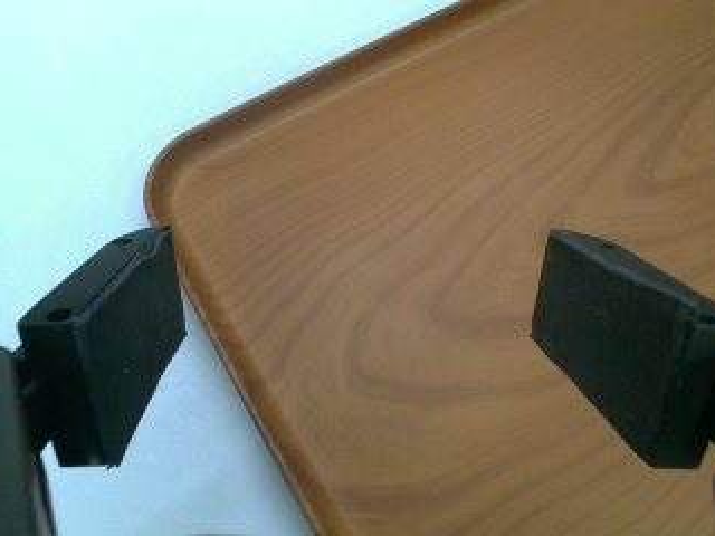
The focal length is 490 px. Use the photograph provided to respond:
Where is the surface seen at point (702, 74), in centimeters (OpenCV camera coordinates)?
(16.3, -9.2, 24.0)

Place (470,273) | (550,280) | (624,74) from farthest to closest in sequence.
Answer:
(624,74) > (470,273) > (550,280)

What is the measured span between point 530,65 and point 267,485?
0.725 feet

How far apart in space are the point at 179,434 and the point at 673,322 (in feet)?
0.492

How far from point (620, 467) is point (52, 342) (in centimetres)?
16.9

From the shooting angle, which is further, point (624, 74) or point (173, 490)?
point (624, 74)

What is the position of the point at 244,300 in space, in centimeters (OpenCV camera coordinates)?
(-4.4, 1.2, 18.5)

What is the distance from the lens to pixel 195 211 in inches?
7.94

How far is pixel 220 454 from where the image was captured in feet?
0.534

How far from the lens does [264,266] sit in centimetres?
19.1

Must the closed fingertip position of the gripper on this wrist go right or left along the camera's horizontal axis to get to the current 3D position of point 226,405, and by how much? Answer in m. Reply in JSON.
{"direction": "left", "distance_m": 0.044}

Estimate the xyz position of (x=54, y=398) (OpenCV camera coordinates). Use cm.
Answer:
(-4.6, 2.0, 7.0)

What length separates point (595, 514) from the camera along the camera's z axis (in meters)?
0.156

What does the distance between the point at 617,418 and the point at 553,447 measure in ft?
0.280

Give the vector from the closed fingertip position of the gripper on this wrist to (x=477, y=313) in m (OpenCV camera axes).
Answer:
(0.047, 0.022, 0.077)

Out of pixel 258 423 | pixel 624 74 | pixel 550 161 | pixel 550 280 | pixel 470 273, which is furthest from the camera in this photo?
pixel 624 74

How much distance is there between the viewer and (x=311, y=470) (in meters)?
0.159

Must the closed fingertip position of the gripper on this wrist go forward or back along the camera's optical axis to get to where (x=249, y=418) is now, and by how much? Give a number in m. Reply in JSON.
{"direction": "forward", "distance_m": 0.060}

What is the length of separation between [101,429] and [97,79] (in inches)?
8.95

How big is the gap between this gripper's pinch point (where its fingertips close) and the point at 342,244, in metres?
0.089

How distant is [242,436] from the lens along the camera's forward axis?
6.51 inches

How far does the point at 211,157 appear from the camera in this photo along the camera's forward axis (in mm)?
213

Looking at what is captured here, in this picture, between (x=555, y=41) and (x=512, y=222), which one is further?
(x=555, y=41)

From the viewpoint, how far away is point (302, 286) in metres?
0.188

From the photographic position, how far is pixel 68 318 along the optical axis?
2.80 inches

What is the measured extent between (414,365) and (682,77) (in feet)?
0.635
